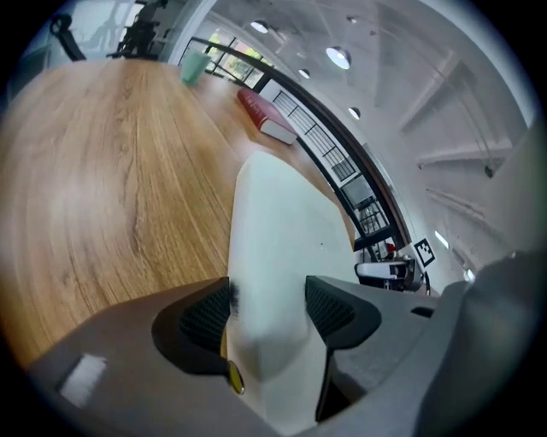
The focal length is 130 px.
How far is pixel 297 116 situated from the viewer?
5.409 metres

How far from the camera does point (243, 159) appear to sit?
234 mm

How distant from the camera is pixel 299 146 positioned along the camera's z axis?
557 mm

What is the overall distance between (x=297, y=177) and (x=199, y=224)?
12.3 centimetres

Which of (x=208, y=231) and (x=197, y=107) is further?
(x=197, y=107)

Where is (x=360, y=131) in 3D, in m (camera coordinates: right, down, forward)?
(3.777, -3.598, 4.272)

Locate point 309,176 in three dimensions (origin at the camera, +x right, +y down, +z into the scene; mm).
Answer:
(137, -143, 441)

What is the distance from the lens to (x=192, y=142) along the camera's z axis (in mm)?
171

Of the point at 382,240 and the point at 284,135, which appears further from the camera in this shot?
the point at 382,240

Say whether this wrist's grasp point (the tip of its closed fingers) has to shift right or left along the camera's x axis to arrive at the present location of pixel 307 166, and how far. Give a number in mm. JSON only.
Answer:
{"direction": "right", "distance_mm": 132}

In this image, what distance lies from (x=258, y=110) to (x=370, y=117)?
649.7 centimetres

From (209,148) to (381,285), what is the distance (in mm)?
431

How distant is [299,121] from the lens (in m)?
5.487

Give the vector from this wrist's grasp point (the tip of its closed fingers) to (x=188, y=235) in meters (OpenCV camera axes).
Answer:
(-0.092, -0.034, 0.007)

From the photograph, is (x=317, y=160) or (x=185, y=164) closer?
(x=185, y=164)

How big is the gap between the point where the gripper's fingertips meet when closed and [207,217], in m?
0.102

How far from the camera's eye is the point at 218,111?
26.4 centimetres

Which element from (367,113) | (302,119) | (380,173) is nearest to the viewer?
(380,173)

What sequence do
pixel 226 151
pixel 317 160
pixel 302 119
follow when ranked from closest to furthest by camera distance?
pixel 226 151 → pixel 317 160 → pixel 302 119

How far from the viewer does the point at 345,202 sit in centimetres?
66.9

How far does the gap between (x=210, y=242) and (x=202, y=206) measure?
0.044m

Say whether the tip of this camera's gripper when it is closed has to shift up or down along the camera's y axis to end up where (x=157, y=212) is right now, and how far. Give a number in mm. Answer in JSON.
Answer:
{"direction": "up", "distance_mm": 57}

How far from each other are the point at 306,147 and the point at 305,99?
288mm

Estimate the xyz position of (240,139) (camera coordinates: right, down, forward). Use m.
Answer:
(-0.070, -0.173, 0.263)

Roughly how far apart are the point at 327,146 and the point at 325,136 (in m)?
0.500

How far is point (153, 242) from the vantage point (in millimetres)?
91

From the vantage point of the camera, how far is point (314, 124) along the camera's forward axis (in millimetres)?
5188
